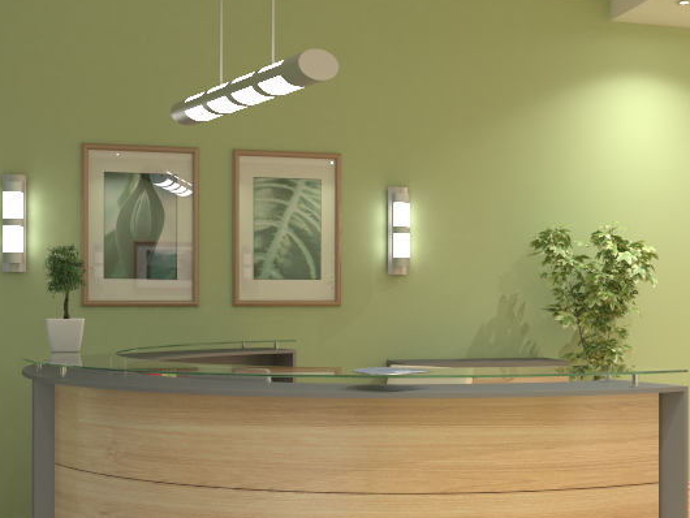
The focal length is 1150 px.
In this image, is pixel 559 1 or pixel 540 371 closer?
pixel 540 371

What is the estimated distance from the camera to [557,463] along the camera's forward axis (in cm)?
392

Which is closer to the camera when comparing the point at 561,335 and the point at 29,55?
the point at 29,55

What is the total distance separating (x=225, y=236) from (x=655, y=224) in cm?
304

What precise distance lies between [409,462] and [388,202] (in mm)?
3910

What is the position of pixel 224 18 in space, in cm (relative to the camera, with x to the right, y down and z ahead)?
(-75, -152, 749)

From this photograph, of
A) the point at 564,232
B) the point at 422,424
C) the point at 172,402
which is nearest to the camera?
the point at 422,424

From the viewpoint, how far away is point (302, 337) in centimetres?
754

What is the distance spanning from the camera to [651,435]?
403 centimetres

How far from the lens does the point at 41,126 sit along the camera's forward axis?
7.23m

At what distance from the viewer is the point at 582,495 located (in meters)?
3.94

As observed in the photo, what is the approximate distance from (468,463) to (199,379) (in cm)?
119

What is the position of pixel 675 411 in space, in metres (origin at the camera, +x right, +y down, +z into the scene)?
(1.18, 0.55, 4.04)

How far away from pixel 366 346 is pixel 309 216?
931mm

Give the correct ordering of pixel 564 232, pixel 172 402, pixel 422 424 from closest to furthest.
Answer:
pixel 422 424 → pixel 172 402 → pixel 564 232

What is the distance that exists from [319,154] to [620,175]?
2168 mm

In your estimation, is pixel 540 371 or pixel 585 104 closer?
pixel 540 371

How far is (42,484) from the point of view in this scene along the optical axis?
478 cm

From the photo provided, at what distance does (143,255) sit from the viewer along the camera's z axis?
7.33m

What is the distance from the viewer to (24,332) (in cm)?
717

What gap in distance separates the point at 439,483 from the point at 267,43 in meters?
4.31

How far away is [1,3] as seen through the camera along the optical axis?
7.21 m

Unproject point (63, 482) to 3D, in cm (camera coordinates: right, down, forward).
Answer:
(-110, 88, 467)
